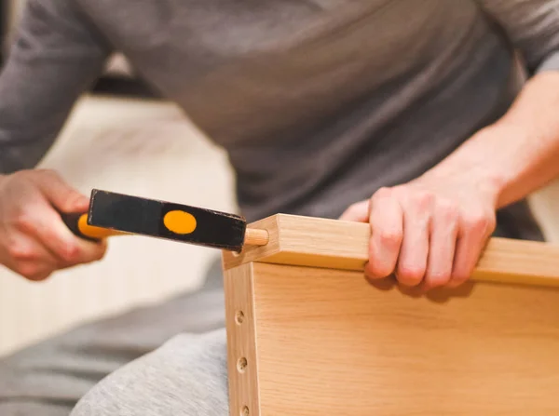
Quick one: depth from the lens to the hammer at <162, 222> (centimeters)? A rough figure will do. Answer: About 62 centimeters
